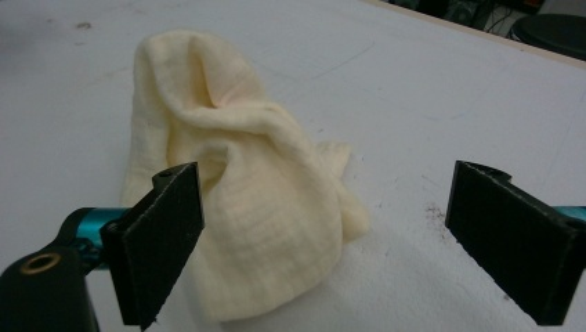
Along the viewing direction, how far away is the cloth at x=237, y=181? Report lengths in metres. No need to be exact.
~0.14 m.
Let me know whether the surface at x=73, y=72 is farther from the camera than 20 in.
No.
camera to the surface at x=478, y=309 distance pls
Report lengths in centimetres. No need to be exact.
~14 cm.
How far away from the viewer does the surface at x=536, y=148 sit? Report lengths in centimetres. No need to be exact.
~23 cm.
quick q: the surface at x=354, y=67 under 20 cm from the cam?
No.
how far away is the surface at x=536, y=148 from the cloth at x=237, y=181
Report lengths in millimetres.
~236 mm.
